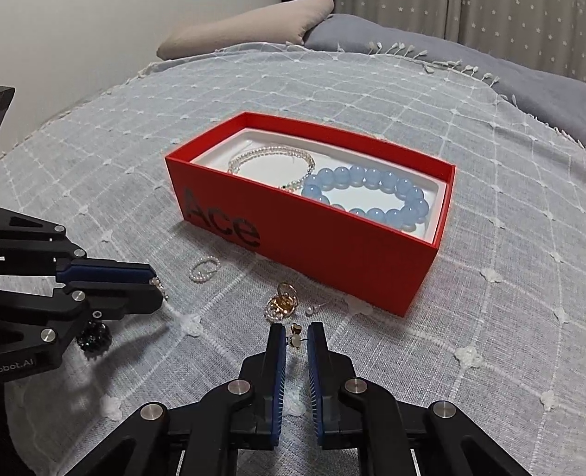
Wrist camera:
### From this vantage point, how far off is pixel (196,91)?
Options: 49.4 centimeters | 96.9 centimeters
49.4 centimeters

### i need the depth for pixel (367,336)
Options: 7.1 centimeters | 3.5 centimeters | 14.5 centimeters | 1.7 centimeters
14.5 centimeters

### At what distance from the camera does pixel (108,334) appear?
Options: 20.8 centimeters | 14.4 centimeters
14.4 centimeters

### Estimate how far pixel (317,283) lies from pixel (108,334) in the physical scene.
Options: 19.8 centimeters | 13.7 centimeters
13.7 centimeters

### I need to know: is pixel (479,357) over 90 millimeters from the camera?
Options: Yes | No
Yes

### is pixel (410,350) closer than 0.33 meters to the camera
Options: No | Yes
Yes

